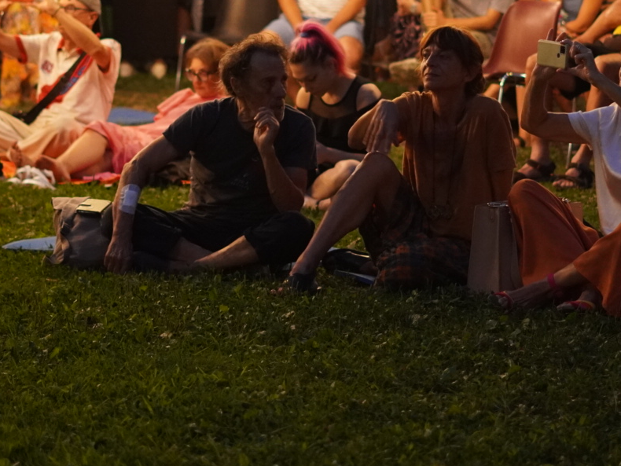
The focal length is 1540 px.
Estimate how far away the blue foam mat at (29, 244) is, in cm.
625.6
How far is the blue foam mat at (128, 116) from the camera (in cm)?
1031.2
